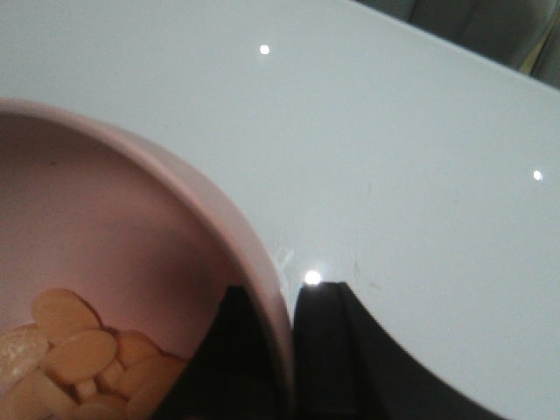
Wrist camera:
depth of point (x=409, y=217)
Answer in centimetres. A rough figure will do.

43 cm

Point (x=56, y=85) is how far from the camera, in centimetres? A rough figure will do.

52 cm

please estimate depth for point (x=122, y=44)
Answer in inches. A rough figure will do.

23 in

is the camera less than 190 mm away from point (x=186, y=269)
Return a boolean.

True

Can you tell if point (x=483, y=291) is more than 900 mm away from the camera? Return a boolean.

False

